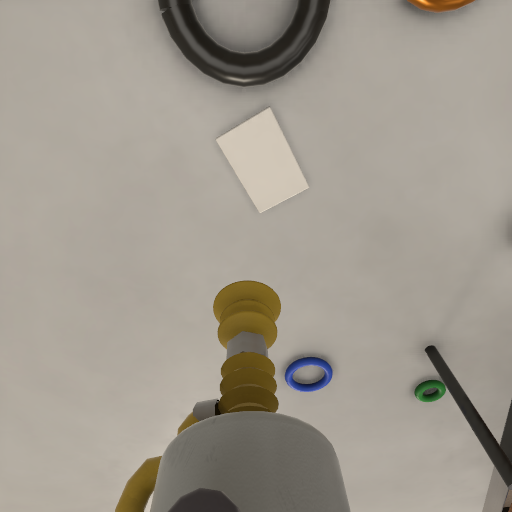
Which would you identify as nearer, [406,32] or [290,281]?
[406,32]

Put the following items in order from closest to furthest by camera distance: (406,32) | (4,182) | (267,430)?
(267,430)
(406,32)
(4,182)

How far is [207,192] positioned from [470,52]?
270 millimetres

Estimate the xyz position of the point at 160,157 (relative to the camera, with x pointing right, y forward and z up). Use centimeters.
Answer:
(-9.5, 33.1, 9.7)

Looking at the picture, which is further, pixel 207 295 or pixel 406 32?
pixel 207 295

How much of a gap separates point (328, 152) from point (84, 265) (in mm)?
303

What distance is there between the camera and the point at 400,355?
0.492 meters

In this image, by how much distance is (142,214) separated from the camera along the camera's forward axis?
362 millimetres

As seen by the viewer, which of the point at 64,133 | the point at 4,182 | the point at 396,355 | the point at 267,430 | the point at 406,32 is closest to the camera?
the point at 267,430

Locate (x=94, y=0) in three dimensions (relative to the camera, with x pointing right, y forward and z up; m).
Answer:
(-0.128, 0.266, 0.203)

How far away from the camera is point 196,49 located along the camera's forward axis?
26.4 centimetres

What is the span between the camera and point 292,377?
498 millimetres

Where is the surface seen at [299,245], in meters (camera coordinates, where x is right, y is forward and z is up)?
(0.051, 0.389, 0.012)

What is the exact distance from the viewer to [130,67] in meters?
0.291

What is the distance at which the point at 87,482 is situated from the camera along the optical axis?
2.134 feet

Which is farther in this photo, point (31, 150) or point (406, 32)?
point (31, 150)

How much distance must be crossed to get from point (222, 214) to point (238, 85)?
0.130 m

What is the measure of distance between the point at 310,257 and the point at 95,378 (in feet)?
1.199

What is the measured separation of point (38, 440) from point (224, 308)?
2.141 feet

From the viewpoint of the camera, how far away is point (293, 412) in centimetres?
55.5

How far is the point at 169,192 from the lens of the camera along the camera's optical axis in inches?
13.80

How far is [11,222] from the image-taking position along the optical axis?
0.362 m

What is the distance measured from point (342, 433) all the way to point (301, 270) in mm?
362
